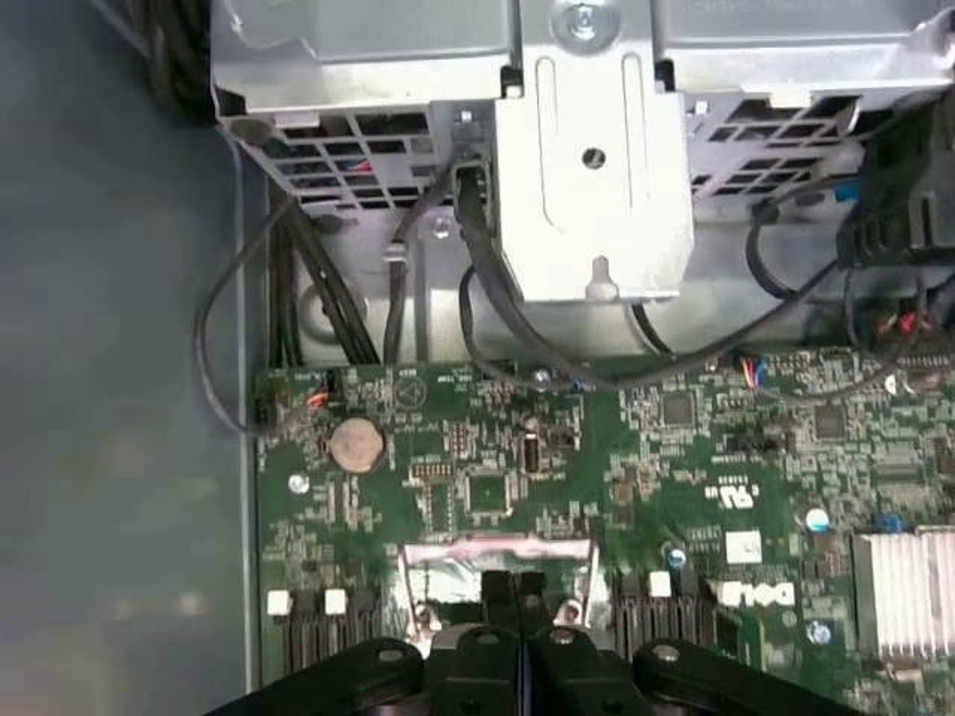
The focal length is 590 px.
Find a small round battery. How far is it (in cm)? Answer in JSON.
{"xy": [354, 445], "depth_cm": 22.2}
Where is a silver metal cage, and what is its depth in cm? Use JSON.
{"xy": [597, 149], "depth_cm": 14.9}
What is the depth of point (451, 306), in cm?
24.4
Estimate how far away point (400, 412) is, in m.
0.228
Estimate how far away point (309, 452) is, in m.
0.227
